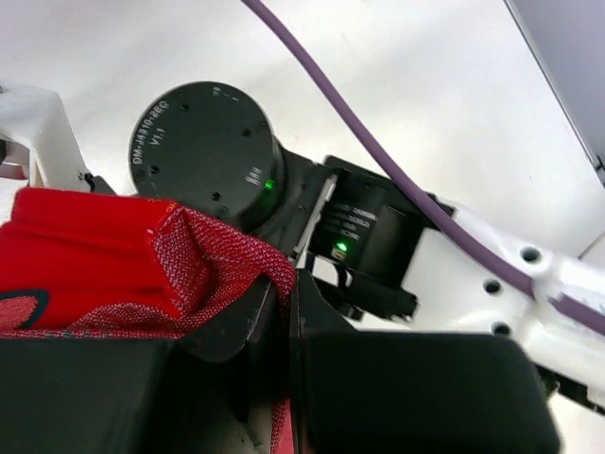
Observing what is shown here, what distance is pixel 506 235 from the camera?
0.164 m

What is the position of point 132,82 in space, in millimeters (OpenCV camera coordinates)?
(-168, -152, 369)

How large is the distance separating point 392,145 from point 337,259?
29.8 centimetres

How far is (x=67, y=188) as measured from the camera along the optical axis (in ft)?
0.619

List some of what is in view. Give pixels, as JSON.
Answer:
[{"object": "purple cable", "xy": [397, 170]}]

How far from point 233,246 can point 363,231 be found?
82 mm

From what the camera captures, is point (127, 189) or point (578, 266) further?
point (127, 189)

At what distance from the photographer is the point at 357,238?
18.6cm

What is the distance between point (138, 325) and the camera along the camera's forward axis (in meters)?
0.123

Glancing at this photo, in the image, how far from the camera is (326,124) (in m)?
0.424

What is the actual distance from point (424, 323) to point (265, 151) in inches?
4.07

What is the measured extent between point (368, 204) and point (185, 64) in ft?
0.966

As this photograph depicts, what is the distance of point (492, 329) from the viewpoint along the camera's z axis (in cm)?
15.5

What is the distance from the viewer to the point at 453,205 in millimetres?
175

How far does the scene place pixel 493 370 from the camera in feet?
0.105

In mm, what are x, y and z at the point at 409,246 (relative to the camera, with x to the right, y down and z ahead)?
(53, 6, 178)

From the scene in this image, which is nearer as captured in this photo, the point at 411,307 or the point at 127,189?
the point at 411,307

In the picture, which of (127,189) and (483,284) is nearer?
(483,284)
